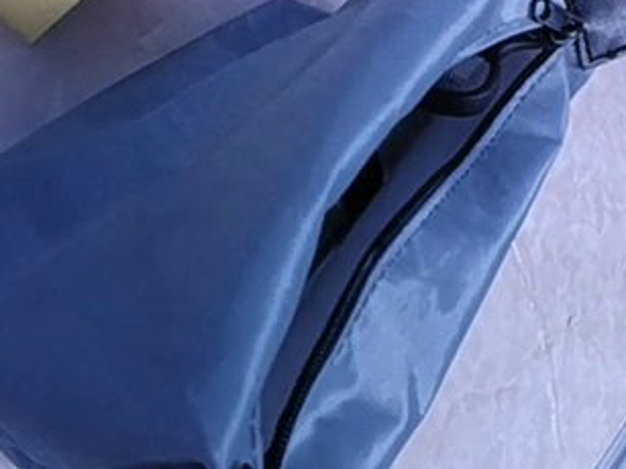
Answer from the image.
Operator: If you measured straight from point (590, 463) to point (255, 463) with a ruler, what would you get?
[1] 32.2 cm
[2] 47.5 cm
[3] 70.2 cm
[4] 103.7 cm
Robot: 1
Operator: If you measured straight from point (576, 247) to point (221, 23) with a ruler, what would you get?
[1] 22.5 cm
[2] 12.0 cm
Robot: 1
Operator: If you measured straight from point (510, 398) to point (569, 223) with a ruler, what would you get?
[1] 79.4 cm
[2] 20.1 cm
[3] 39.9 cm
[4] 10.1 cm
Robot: 4
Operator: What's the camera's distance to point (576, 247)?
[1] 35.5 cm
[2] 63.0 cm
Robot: 1
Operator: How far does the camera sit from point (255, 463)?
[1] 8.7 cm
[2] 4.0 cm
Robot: 1
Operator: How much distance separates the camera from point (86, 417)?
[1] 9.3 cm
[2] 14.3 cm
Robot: 1
